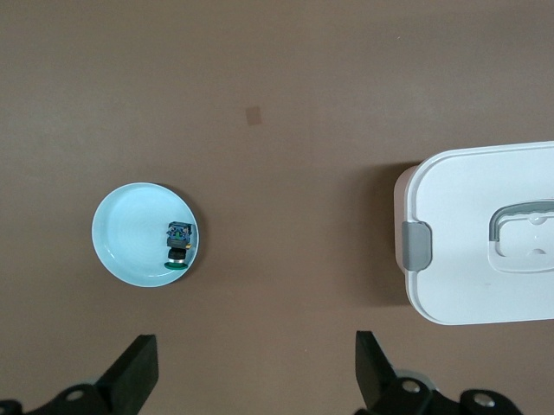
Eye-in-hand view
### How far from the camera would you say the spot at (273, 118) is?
558 millimetres

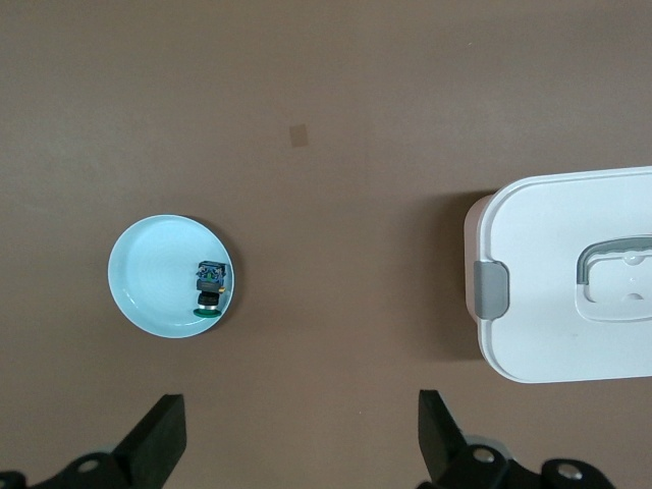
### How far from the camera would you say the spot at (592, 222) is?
420 millimetres

